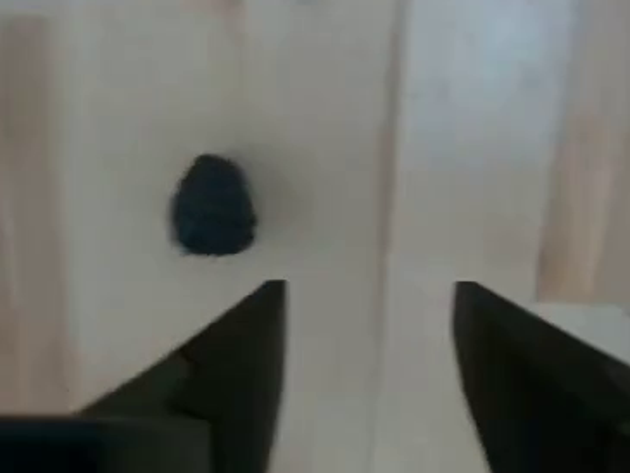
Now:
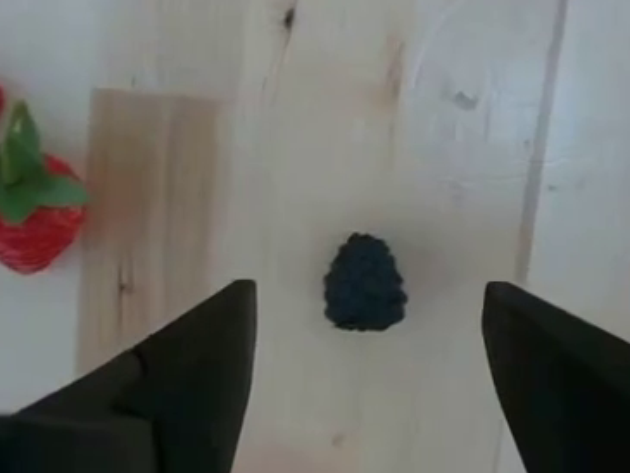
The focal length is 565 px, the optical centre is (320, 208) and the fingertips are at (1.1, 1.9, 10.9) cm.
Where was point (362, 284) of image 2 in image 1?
[212, 208]
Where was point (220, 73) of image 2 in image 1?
out of view
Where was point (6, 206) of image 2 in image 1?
out of view
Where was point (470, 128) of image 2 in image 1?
[322, 36]
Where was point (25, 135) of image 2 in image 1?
out of view
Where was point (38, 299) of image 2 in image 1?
out of view
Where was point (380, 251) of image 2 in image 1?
[229, 172]
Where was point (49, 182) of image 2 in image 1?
out of view
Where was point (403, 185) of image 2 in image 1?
[252, 101]
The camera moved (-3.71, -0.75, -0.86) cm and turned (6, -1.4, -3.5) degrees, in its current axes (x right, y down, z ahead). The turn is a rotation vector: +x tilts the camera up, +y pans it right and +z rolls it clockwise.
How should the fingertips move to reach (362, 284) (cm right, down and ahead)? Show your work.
Match in image 1: (212, 208)
Lens distortion: small
Corrected for the turn = (212, 208) rotated by (-6, 1.4, 3.5) degrees = (224, 261)
Disparity in x = 224 - 362 = -138 px
Pixels from centre = 224 - 320 = -96 px
Depth = (focal length * move right - pixels from centre * move ahead) / disparity = (565 * (-3.71) - (-96) * (-0.86)) / (-138) = (-2096.15 - 82.56) / (-138) = -2178.71 / (-138) = 15.8 cm
Right of the camera = (x - centre x) * depth / focal length = (362 - 320) * 15.8 / 565 = 1.2 cm
Down from the camera = (y - centre y) * depth / focal length = (284 - 208) * 15.8 / 565 = 2.1 cm
Offset = (right, down, depth) - fingertips = (1.2, 2.1, 15.8) - (1.1, 1.9, 10.9) = (0.1, 0.2, 4.9) cm
Would the fingertips close on that exact spot? no
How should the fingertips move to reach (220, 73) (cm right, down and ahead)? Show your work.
Match in image 1: out of view, so can't triangulate
Estimated depth: about 16.4 cm
Right of the camera = (x - centre x) * depth / focal length = (220 - 320) * 16.4 / 565 = -2.9 cm
Down from the camera = (y - centre y) * depth / focal length = (73 - 208) * 16.4 / 565 = -3.9 cm
Offset = (right, down, depth) - fingertips = (-2.9, -3.9, 16.4) - (1.1, 1.9, 10.9) = (-4.0, -5.8, 5.5) cm
Would the fingertips close on that exact spot? no
